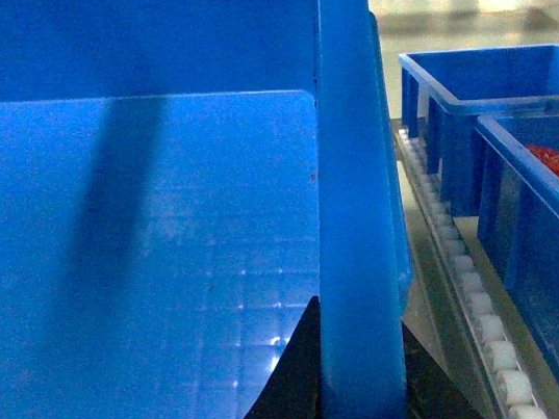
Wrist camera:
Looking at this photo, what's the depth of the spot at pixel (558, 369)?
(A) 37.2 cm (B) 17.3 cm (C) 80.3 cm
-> (A) 37.2 cm
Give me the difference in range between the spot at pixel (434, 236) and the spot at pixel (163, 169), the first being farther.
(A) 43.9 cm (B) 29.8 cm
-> (B) 29.8 cm
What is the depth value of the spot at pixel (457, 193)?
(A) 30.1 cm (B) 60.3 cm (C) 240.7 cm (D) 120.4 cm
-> (B) 60.3 cm
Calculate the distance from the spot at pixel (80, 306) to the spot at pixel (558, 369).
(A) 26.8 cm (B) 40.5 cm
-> (B) 40.5 cm
